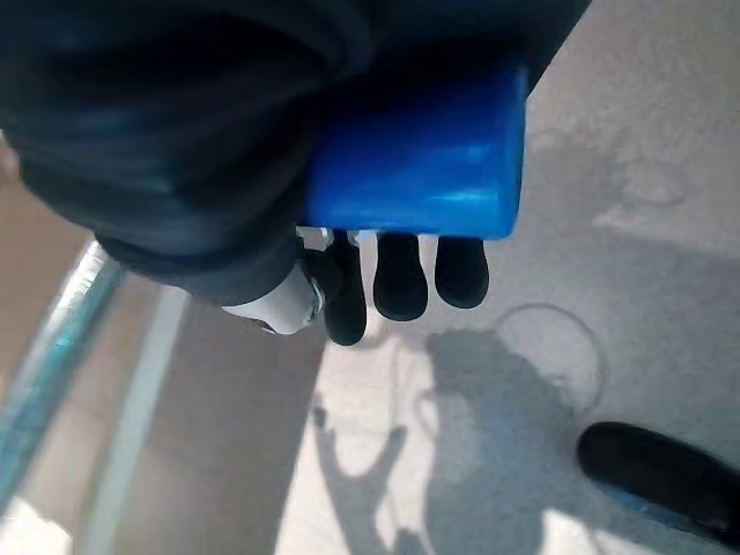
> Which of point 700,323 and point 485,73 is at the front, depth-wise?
Point 485,73.
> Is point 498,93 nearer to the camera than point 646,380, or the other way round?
Point 498,93.
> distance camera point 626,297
37.9 centimetres.
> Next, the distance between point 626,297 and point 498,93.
40.4 centimetres.
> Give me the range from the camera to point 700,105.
38.7 centimetres.
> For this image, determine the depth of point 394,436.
41.7 centimetres.
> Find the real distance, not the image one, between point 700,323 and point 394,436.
32.8 centimetres.
